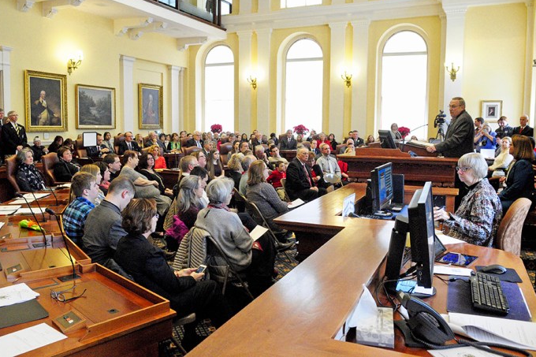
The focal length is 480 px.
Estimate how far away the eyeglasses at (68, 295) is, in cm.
237.1
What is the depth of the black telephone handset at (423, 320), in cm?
171.4
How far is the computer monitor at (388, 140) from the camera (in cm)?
675.8
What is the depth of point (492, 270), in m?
2.44
